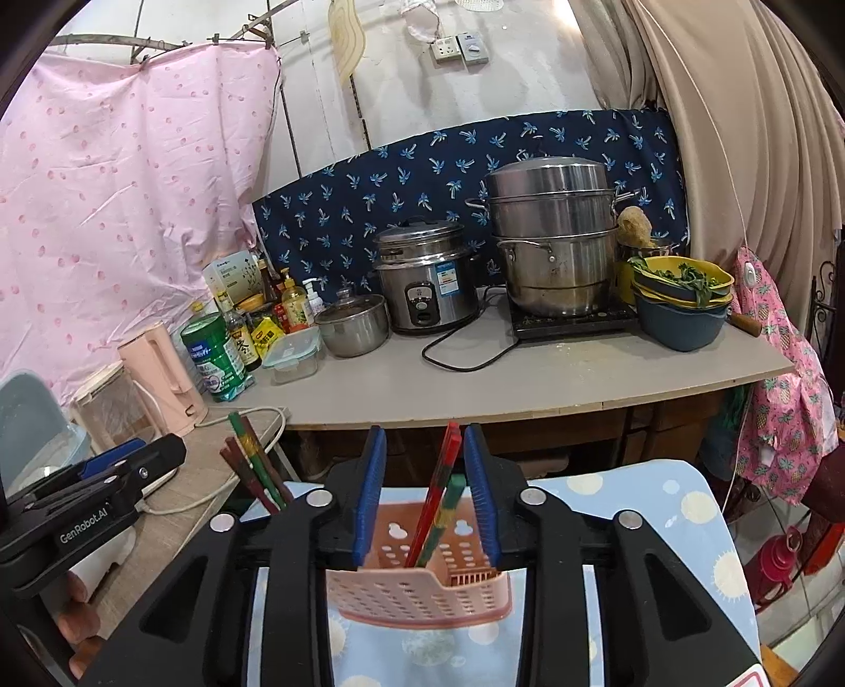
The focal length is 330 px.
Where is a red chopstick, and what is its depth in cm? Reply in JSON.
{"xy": [450, 447], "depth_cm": 20.9}
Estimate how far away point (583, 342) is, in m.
0.625
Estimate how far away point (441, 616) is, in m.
0.234
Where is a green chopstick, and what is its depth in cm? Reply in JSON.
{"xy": [444, 518], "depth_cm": 15.5}
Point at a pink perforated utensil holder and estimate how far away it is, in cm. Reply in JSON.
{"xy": [459, 590], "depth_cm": 20.1}
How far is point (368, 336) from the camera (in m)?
0.795
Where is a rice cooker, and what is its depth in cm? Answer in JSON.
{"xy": [423, 266], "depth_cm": 72.8}
